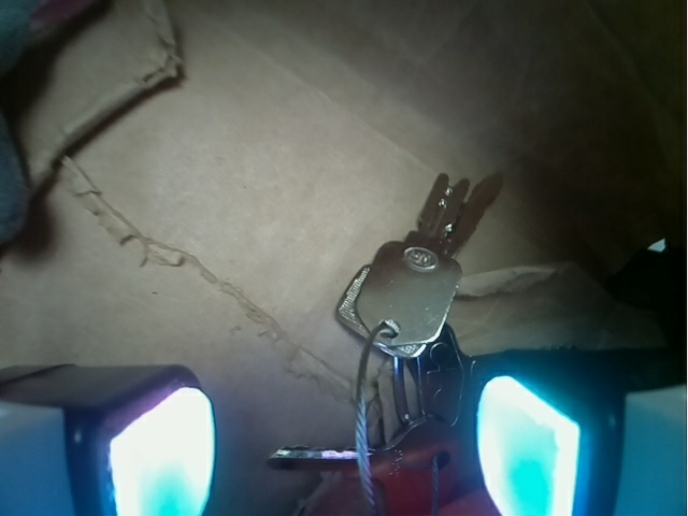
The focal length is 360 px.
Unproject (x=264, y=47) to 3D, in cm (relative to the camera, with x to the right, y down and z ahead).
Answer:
(-1.8, -6.1, 9.8)

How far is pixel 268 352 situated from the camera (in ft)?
0.308

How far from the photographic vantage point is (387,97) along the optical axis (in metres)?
0.100

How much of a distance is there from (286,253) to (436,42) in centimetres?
7.0

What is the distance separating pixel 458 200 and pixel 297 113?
0.171 feet

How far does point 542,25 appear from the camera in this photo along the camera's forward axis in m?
0.075

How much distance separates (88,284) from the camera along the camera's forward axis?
88 millimetres

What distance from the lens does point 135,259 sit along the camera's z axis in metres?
0.090

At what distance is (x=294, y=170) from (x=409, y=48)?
4.6 cm

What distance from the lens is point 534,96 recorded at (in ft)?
0.295

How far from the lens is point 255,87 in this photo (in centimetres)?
9.8

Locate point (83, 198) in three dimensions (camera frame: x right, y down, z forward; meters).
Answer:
(-0.063, -0.017, 0.089)

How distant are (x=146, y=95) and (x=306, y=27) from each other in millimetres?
48

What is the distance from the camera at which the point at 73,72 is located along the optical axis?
9.0 centimetres

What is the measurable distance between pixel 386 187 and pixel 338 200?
1.5 centimetres

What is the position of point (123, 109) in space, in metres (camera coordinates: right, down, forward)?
(-0.055, -0.042, 0.092)

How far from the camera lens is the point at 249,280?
0.095 m
